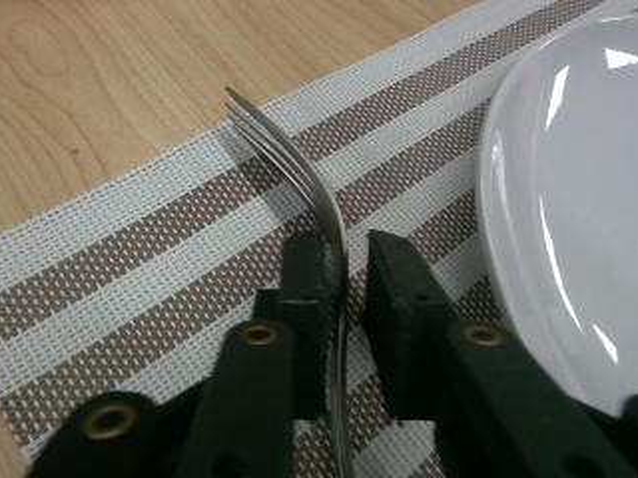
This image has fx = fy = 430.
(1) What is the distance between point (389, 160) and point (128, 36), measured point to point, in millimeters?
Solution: 93mm
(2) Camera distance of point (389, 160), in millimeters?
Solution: 137mm
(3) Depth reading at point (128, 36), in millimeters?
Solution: 138mm
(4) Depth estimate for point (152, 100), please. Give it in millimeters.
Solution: 129mm
